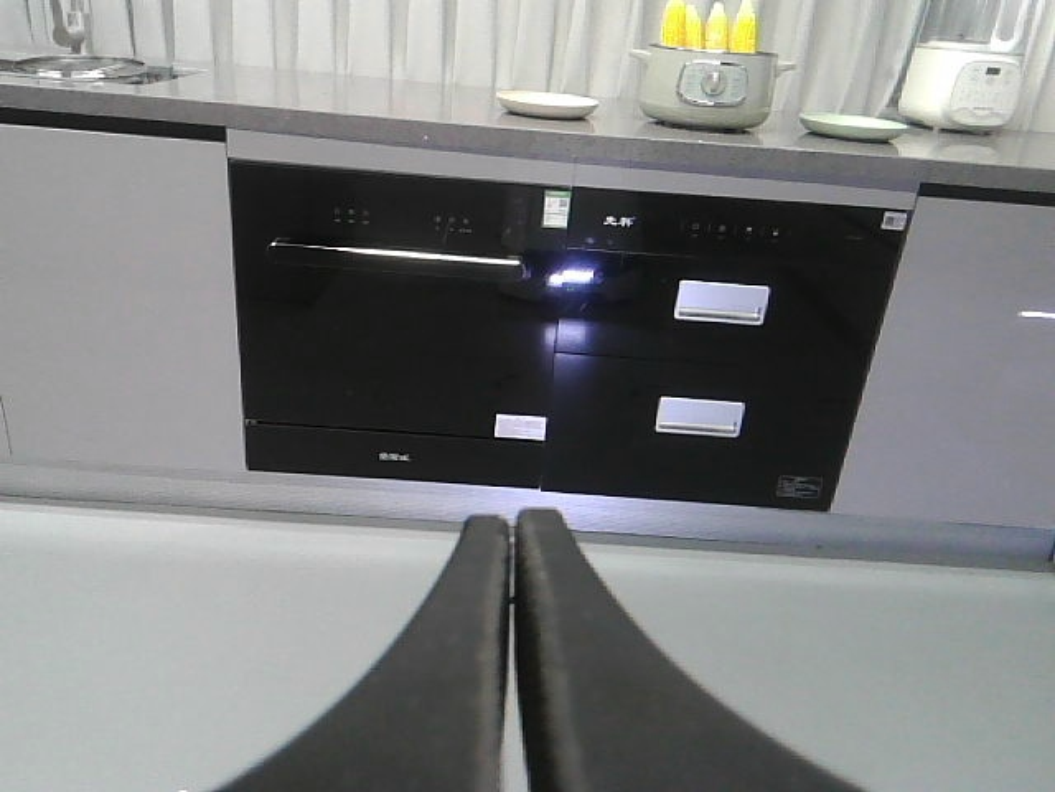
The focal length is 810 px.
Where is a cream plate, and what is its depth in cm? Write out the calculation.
Location: (529, 106)
Endpoints: (497, 101), (594, 109)
Apparent size = √((594 - 497)² + (109 - 101)²) = 97 px
Actual size ≈ 17.8 cm
Depth = focal length · actual size / apparent size = 810 · 17.8 / 97 = 148.6 cm
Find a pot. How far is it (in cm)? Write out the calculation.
Location: (704, 89)
Endpoints: (641, 83), (772, 93)
Apparent size = √((772 - 641)² + (93 - 83)²) = 131 px
Actual size ≈ 24.5 cm
Depth = focal length · actual size / apparent size = 810 · 24.5 / 131 = 151.5 cm
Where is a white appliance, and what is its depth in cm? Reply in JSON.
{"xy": [965, 66], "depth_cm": 164.8}
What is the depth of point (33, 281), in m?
1.467
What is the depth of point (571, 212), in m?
1.417
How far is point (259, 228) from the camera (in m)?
1.429
